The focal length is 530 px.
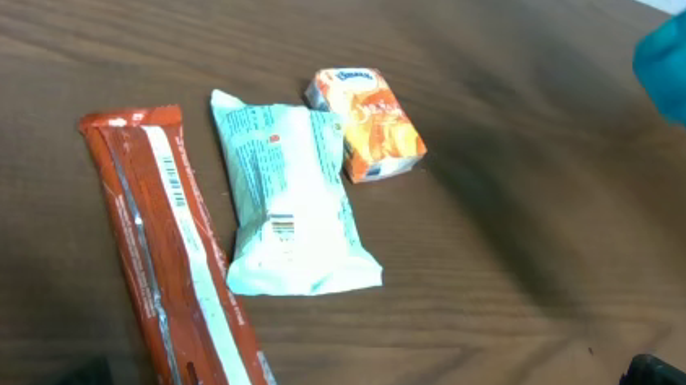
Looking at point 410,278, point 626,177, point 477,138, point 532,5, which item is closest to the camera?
point 410,278

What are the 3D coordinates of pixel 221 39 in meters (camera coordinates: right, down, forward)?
(-0.080, -0.101, 0.355)

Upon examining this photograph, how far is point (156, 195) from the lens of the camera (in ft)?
0.82

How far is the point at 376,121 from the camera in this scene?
32.2cm

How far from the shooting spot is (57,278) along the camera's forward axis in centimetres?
22.7

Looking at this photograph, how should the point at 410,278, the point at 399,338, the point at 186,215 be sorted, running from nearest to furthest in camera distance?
the point at 186,215 → the point at 399,338 → the point at 410,278

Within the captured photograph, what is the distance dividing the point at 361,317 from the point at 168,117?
14.7 cm

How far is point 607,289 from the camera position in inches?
15.17

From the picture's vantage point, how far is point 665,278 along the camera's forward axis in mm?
428

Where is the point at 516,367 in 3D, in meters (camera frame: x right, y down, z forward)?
(0.103, 0.104, 0.307)

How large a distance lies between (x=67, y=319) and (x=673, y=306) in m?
0.43

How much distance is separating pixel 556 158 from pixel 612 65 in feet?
0.87

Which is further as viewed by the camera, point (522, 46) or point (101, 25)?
point (522, 46)

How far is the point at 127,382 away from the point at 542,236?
29.6 cm

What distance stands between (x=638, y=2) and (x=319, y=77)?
2.503 feet

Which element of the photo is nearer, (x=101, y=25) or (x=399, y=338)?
(x=399, y=338)

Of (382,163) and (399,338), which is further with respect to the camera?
(382,163)

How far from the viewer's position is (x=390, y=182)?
0.35 m

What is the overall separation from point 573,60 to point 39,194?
55.3cm

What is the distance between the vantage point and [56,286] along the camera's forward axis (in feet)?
0.74

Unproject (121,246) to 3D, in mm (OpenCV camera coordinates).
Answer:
(-99, 24, 238)

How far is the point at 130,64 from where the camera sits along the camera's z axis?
310 mm

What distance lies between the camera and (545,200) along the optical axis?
0.42 m
